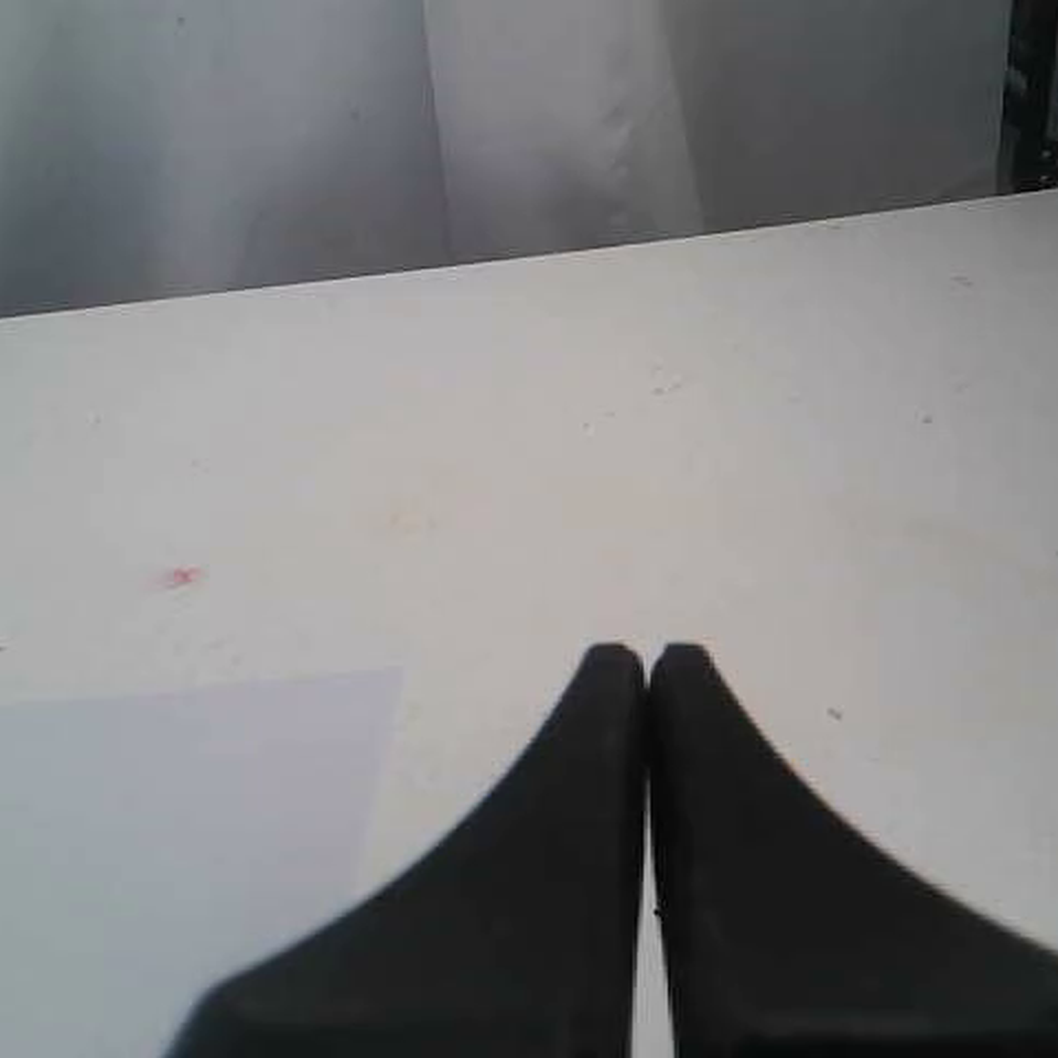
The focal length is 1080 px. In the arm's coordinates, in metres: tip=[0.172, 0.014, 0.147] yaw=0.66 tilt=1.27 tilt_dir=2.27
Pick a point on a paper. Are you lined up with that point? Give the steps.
Paper: at (137, 847)
Spot straight below the gripper: below the image
Gap right in the image ≈ -0.164 m
Gap up in the image ≈ 0.121 m
Image right, in the arm's axes = (cos(yaw), sin(yaw)) = (cos(0.66), sin(0.66)) = (0.790, 0.613)
Image up, in the arm's axes = (-sin(yaw), cos(yaw)) = (-0.613, 0.790)
Move = gap right × image right + gap up × image up = -0.164 × (0.790, 0.613) + 0.121 × (-0.613, 0.790) = (-0.204, -0.005) m
Goal = tip + move = (0.172, 0.014) + (-0.204, -0.005) = (-0.032, 0.009) m
Length of the move = √((-0.204)² + (-0.005)²) = 0.204 m
Lined up (within 0.02 m)? 0.204 ≥ 0.02, so no
